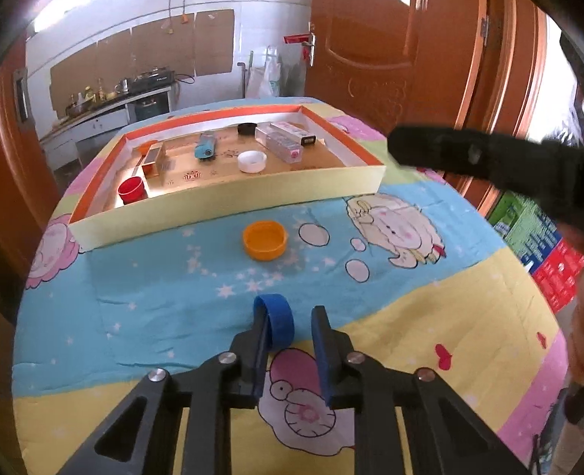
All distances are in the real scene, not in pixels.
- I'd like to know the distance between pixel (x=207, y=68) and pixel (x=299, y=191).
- 211.5 centimetres.
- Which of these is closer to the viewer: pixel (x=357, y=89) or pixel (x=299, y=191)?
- Pixel (x=299, y=191).
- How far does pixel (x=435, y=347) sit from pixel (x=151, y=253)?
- 21.0 centimetres.
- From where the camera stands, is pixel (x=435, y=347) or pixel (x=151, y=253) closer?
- Pixel (x=435, y=347).
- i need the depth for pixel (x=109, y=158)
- 21.8 centimetres.
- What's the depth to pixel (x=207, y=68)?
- 154.7 centimetres.
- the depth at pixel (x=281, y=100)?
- 52.6 centimetres.
